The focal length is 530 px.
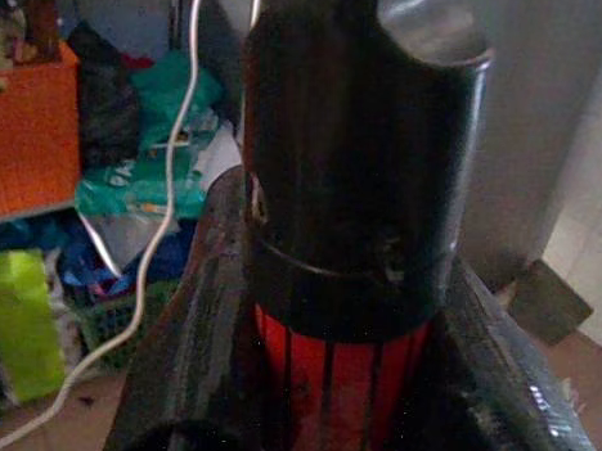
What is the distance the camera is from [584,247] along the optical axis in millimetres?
1160

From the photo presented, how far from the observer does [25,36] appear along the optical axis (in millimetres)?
731

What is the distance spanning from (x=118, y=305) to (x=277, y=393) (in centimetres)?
89.1

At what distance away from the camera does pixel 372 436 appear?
70 mm

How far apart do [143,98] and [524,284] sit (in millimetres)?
944

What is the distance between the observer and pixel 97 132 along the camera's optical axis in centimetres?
73.4

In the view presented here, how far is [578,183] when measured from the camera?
1125 mm

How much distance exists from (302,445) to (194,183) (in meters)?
0.723

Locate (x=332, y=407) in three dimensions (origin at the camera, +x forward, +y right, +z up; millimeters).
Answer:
(65, 4, -22)

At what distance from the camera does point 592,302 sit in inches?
46.54

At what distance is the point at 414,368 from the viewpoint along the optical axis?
0.067 meters

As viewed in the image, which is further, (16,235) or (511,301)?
(511,301)

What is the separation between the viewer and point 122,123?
75.4 centimetres

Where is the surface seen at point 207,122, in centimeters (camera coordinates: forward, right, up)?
(91.2, -16.4, 18.1)

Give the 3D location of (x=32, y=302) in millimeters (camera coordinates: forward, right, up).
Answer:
(832, -432, -124)

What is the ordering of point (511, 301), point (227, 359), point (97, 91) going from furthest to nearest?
point (511, 301) → point (97, 91) → point (227, 359)

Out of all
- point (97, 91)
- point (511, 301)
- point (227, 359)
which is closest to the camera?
point (227, 359)

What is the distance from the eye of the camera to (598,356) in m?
1.176

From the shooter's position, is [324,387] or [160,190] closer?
[324,387]

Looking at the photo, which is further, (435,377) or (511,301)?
(511,301)

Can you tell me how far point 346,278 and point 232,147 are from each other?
83.3 centimetres

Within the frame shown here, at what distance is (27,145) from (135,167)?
0.160 meters
